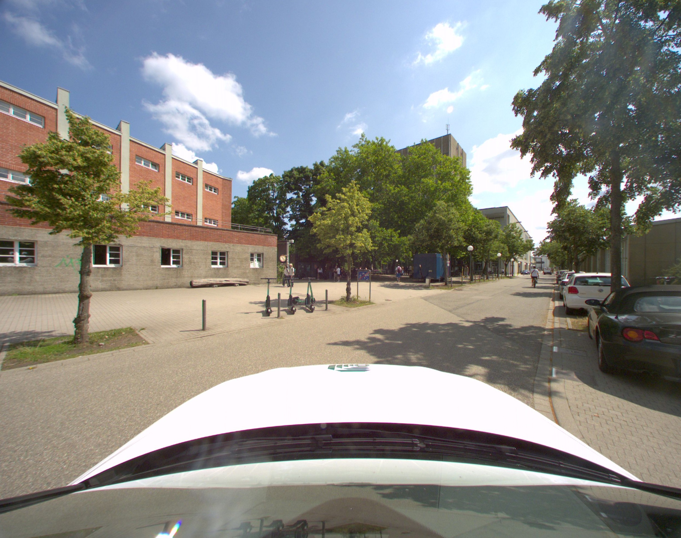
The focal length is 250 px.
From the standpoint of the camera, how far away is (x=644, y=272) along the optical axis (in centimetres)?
1783

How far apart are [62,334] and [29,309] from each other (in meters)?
4.96

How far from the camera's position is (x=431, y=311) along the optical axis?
971 cm

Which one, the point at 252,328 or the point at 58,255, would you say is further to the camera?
the point at 58,255

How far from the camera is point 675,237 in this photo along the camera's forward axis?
1696 centimetres

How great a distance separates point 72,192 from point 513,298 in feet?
58.6

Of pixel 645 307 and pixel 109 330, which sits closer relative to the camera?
pixel 645 307

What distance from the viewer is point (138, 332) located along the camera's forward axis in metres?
6.27

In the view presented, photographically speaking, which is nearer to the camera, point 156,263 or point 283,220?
point 156,263

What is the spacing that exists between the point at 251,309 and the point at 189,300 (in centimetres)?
411

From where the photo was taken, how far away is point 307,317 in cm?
862

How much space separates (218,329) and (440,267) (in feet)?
78.5

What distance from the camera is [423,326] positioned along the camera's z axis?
23.1ft

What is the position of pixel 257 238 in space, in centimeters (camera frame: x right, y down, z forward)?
(-704, -231, 2049)

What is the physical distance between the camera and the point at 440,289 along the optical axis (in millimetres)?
20964

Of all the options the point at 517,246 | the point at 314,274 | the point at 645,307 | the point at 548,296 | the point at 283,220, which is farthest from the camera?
the point at 517,246

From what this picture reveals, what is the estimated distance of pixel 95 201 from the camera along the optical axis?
518 cm

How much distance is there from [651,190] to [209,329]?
12233mm

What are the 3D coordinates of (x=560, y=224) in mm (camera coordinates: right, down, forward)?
(14272, -2809, 16929)

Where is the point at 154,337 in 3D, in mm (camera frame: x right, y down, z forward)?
(-4438, 1599, 5919)

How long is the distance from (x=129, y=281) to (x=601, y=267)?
45.1 m

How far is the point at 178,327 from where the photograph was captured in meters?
6.80

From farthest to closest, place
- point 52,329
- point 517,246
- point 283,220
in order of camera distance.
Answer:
point 517,246 → point 283,220 → point 52,329
